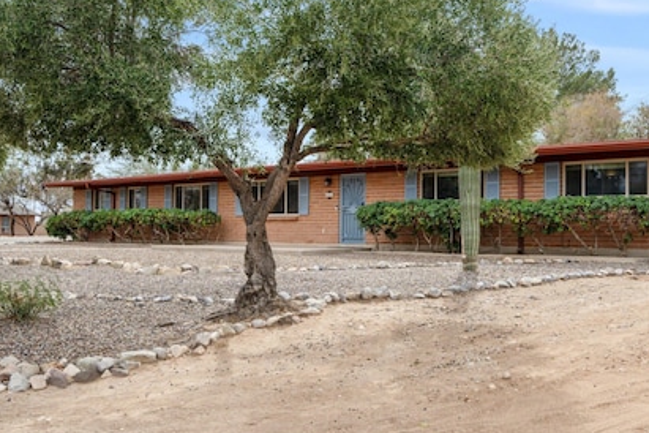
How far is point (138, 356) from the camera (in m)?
5.051
